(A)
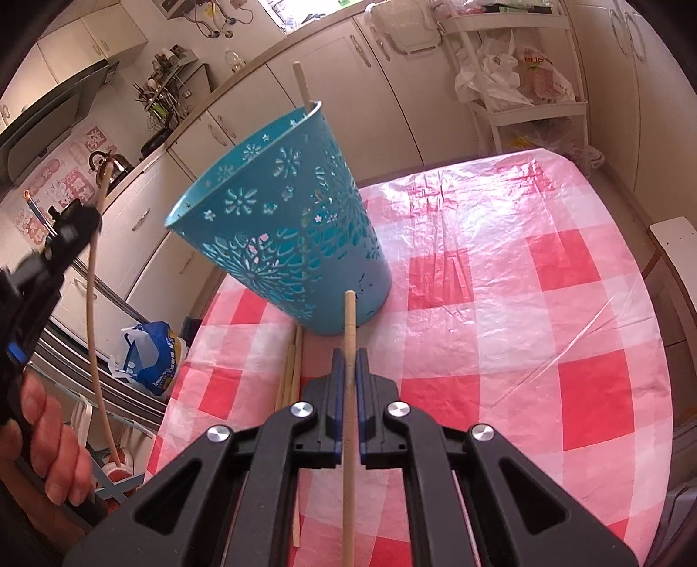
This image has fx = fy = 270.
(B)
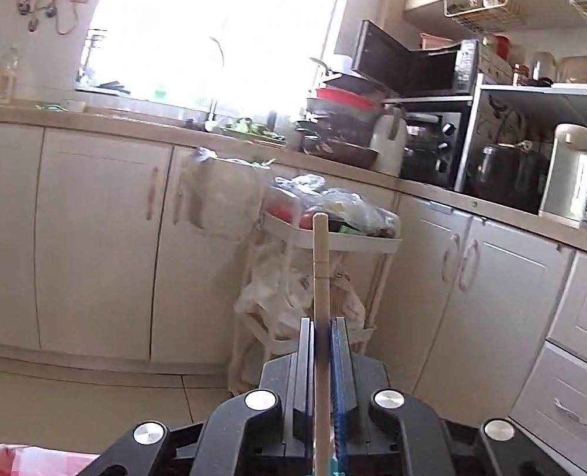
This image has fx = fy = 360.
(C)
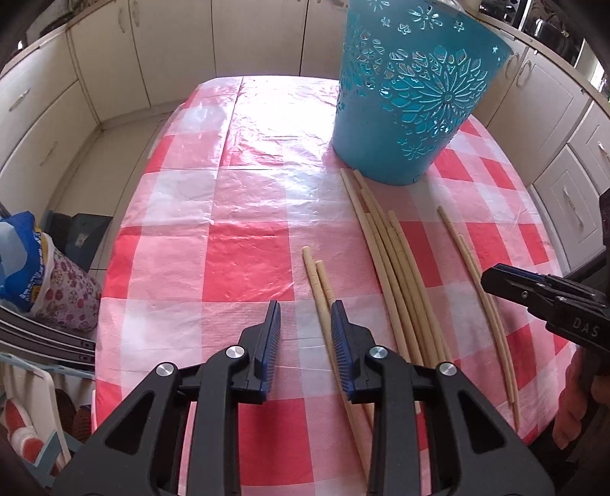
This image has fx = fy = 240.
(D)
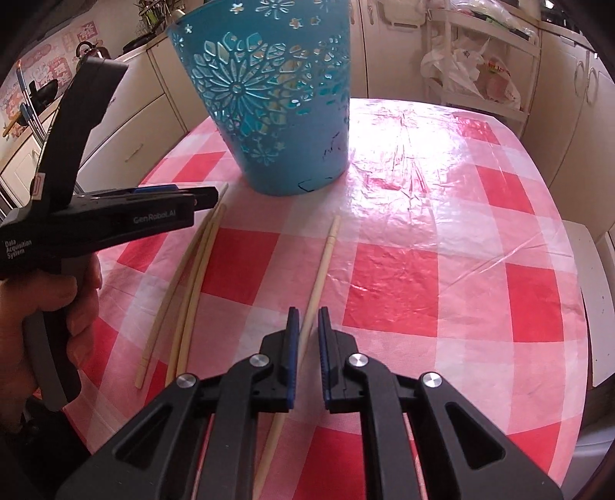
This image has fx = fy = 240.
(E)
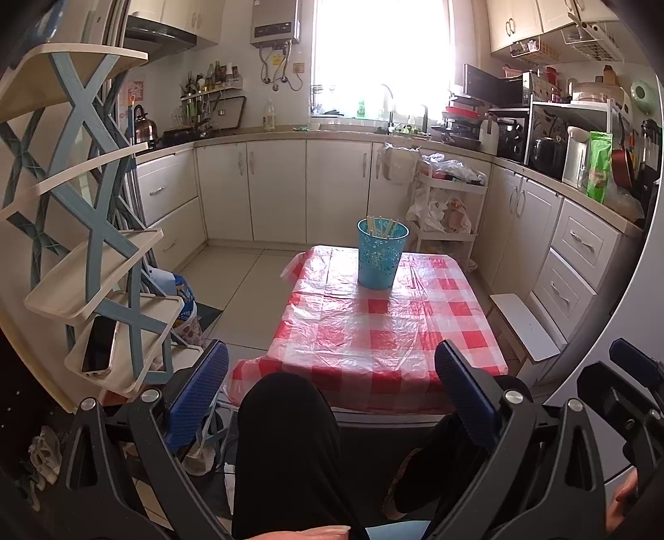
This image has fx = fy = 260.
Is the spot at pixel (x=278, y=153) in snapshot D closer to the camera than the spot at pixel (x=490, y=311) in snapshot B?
Yep.
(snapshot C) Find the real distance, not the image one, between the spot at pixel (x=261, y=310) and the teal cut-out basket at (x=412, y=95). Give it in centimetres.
16.1 cm.
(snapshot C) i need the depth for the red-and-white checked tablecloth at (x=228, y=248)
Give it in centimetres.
14.8 cm.
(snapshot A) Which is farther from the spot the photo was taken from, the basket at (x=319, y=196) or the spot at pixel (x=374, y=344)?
The spot at pixel (x=374, y=344).
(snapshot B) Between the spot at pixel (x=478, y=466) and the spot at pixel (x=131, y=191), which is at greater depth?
The spot at pixel (x=131, y=191).
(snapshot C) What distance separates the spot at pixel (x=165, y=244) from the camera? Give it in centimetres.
14.2 cm.
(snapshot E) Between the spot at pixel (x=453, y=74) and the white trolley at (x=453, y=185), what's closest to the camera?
The white trolley at (x=453, y=185).
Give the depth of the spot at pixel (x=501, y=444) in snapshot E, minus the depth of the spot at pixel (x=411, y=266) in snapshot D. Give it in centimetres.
-9.3 cm.
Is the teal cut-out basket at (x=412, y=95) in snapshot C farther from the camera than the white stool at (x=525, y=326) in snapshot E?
Nope.
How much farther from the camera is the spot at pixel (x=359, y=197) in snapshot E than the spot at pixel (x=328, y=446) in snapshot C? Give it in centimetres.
136.6 cm.
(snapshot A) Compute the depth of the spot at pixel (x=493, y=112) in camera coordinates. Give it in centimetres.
51.6 cm.
